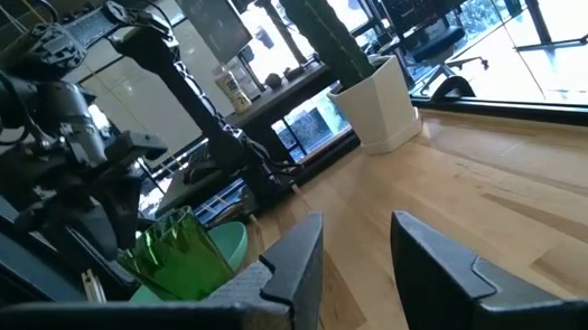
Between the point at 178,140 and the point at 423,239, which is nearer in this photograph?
the point at 423,239

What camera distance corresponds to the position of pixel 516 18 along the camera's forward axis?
10.581 ft

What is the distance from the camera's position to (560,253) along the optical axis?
27.3 cm

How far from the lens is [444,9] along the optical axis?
2.329 metres

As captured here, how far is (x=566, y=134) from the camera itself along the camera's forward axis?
38.9 centimetres

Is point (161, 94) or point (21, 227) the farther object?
point (161, 94)

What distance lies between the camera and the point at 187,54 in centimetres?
294.7

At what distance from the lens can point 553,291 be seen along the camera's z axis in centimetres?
25.1

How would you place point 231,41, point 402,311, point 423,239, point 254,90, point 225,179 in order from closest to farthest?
1. point 423,239
2. point 402,311
3. point 225,179
4. point 231,41
5. point 254,90

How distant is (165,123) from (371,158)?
2694mm

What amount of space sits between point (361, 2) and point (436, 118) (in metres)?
2.870

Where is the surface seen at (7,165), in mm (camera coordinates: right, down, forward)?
(-262, 0, 355)

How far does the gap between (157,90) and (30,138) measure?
9.187 ft

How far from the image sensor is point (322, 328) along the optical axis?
0.369 meters

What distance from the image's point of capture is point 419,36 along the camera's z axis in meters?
2.409

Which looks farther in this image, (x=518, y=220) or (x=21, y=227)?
(x=21, y=227)

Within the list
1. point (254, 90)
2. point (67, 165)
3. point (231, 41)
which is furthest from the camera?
point (254, 90)

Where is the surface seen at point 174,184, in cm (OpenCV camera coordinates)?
(-44.0, 7.0, 138.9)

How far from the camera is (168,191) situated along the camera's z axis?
4.310ft

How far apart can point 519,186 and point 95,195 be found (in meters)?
0.441

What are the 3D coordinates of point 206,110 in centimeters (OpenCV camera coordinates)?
(-16.3, -10.3, 70.2)

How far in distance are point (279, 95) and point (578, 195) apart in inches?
38.37

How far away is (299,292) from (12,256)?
32.31 inches
